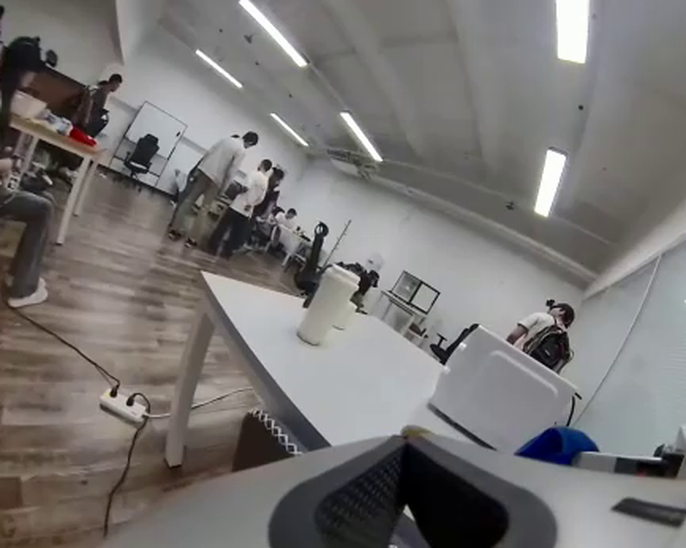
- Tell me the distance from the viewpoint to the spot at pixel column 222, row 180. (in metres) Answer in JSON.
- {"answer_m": 3.234}
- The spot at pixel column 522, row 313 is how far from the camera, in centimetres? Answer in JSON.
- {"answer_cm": 311.3}
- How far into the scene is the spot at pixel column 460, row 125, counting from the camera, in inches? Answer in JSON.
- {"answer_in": 126.8}
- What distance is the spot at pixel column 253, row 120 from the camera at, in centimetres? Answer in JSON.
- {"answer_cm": 514.3}
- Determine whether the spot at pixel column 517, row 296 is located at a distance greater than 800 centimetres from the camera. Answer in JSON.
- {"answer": false}
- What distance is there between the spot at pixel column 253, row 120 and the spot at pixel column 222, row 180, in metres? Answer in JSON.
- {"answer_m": 2.930}
